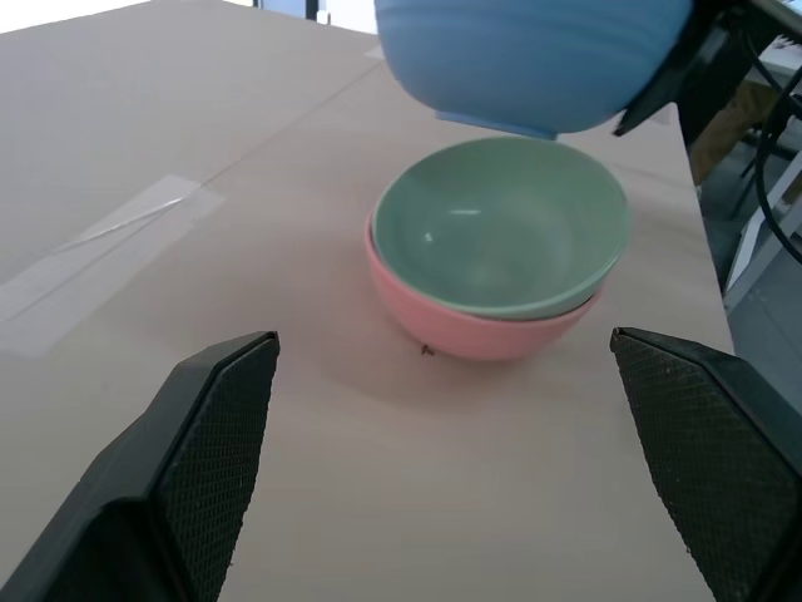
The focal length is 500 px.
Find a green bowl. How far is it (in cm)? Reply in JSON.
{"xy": [501, 227], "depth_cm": 29.9}
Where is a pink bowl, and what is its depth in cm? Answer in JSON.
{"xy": [471, 329], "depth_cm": 22.0}
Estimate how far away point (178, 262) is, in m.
0.314
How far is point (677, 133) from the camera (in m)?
0.568
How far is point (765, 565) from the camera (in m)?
0.062
